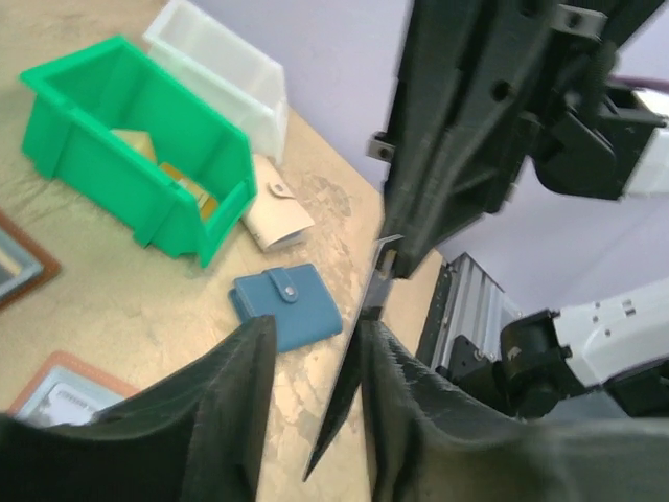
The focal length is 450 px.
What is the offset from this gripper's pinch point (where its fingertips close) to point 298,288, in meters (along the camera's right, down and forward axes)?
(-0.029, 0.011, 0.296)

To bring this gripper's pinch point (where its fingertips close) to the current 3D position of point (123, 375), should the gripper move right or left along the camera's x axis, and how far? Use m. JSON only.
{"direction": "left", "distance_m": 0.143}

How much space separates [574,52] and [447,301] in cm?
47.5

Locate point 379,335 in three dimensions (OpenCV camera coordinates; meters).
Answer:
(0.012, 0.023, 0.122)

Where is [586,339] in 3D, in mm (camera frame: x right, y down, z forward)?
(234, 82, 409)

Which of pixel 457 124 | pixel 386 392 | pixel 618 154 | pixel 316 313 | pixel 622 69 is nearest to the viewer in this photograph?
pixel 386 392

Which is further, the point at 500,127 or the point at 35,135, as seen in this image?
the point at 35,135

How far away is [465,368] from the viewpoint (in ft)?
1.846

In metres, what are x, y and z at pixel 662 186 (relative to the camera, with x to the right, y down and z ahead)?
(0.212, -0.042, 0.285)

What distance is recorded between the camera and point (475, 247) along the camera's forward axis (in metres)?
0.749

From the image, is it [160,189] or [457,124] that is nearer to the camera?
[457,124]

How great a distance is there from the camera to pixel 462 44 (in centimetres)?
18.0

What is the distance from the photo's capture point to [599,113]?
26.2 centimetres

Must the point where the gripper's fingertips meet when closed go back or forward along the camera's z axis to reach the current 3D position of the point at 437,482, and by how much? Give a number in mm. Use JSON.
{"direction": "back", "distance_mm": 99}

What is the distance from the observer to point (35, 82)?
30.9 centimetres

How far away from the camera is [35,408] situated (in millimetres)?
255

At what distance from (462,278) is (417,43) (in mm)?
571

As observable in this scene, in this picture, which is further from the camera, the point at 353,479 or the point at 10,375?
the point at 353,479

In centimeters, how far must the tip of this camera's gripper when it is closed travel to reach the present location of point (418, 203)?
6.1

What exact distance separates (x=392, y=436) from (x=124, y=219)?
0.356 m

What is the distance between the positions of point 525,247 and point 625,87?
455mm

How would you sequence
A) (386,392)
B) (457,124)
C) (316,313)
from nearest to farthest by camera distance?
(386,392) < (457,124) < (316,313)

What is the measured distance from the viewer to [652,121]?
26.6 centimetres

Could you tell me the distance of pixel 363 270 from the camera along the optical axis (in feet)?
1.853

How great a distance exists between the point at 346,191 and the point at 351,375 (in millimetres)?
490

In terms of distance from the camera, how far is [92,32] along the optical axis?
19.52 inches

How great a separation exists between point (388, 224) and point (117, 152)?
9.59 inches
